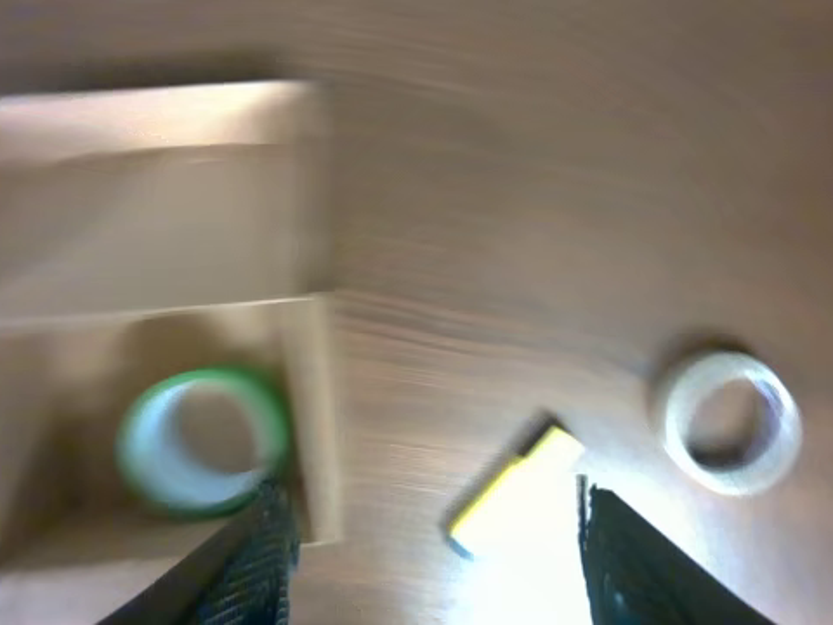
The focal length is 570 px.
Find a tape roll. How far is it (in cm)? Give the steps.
Location: (710, 372)
Opposite edges: (682, 469), (777, 375)
Apparent size = sqrt((777 - 682)^2 + (469 - 375)^2) = 134 px
Real size: about 9.6 cm
Depth = focal length * real size / apparent size = 570 * 9.6 / 134 = 40.8 cm
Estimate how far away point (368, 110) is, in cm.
38.0
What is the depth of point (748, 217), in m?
0.405
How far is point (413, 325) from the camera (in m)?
0.394
